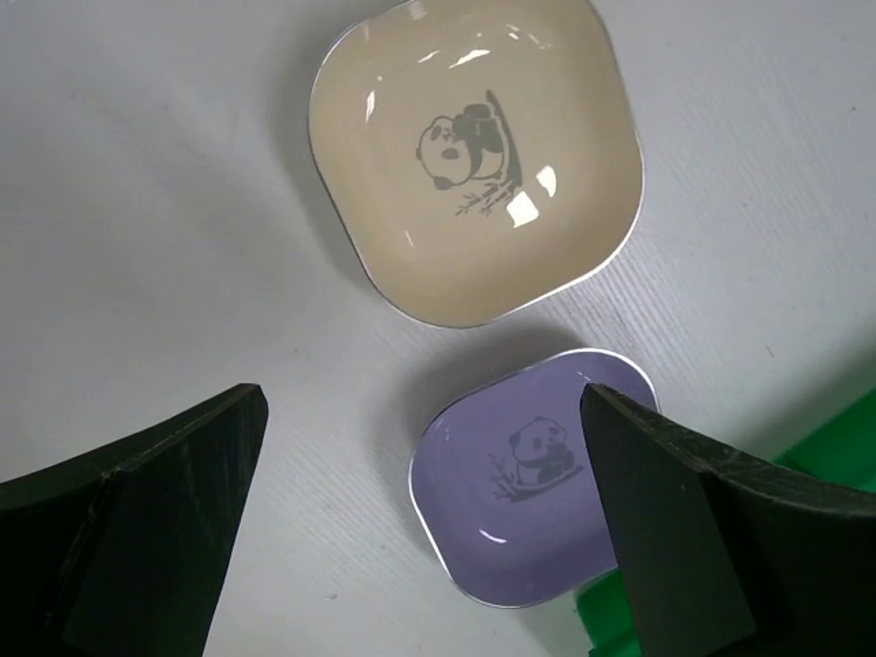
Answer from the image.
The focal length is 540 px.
forward distance from fingertips along the gripper's pointing direction to the cream plate at pixel (475,144): 16.6 centimetres
the lavender plate at pixel (503,486) L-R distance from jaws: right by 4.3 centimetres
forward gap from the gripper tips along the gripper's pointing direction to the lavender plate at pixel (503,486): 5.3 centimetres
